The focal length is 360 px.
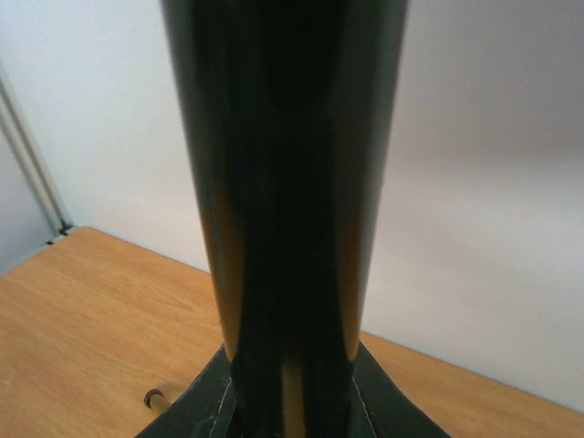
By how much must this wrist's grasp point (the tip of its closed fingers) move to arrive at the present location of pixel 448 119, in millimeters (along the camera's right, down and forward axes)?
(126, -111, 189)

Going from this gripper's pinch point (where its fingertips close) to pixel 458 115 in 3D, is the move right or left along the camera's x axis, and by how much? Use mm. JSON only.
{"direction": "right", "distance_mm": 132}

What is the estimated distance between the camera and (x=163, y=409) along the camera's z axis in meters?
0.380

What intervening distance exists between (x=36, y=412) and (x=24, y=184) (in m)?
0.403

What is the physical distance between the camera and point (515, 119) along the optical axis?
26.2 centimetres

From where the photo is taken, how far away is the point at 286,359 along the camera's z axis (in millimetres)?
63

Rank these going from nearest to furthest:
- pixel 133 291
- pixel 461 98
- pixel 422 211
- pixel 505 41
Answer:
pixel 505 41, pixel 461 98, pixel 422 211, pixel 133 291

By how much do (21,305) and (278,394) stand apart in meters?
0.584

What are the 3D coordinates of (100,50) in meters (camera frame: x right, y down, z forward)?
(-0.223, -0.196, 0.419)

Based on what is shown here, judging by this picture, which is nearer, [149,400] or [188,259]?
[149,400]

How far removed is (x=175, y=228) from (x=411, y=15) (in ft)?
1.352

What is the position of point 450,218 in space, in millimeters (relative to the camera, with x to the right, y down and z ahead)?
(147, 2, 326)

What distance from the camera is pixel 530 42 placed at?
0.774 feet

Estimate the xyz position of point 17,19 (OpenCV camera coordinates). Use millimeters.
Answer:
(-349, -253, 457)

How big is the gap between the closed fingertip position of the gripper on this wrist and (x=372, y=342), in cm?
38.3

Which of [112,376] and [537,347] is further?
[112,376]

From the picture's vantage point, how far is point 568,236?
0.944 feet

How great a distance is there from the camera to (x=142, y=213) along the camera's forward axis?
0.555 meters

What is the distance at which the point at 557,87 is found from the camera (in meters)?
0.241

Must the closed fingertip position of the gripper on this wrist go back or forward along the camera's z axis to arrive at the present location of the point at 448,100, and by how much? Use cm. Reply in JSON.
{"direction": "forward", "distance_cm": 18.2}

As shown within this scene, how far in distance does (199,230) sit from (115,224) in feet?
0.646

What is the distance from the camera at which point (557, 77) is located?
9.38 inches

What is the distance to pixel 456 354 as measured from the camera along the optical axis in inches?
16.08

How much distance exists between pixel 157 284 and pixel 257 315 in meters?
0.515

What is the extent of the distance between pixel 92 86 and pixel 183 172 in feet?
0.530

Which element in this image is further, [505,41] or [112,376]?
[112,376]

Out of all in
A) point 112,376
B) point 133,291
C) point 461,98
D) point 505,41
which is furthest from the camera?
point 133,291
